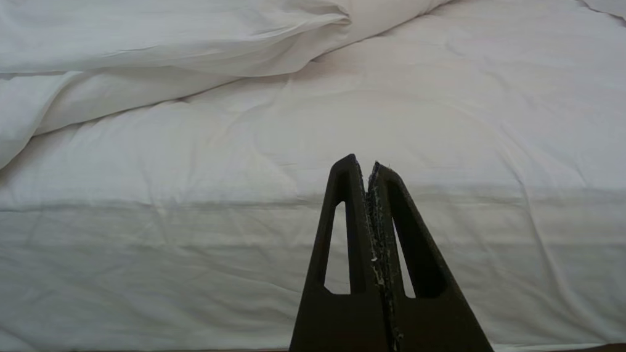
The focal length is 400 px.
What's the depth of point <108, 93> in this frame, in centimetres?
Looks like 44 centimetres.

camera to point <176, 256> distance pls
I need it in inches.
The depth is 16 inches.

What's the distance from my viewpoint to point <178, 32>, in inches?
About 17 inches.

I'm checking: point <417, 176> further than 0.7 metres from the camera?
Nope.

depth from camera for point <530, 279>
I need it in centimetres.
I'd say 40 centimetres.

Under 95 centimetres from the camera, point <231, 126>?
Yep.

